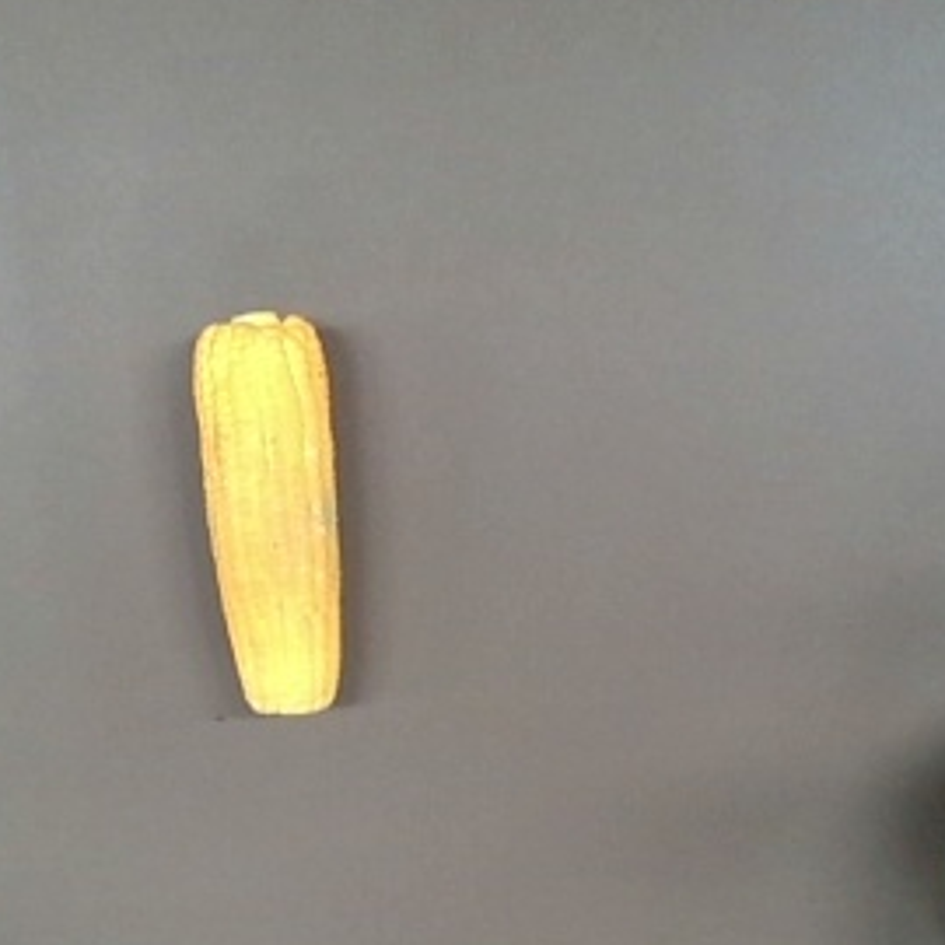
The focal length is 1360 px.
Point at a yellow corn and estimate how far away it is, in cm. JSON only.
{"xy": [264, 372], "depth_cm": 49.7}
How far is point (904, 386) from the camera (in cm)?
54.4
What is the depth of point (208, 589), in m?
0.557
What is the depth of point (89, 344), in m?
0.538
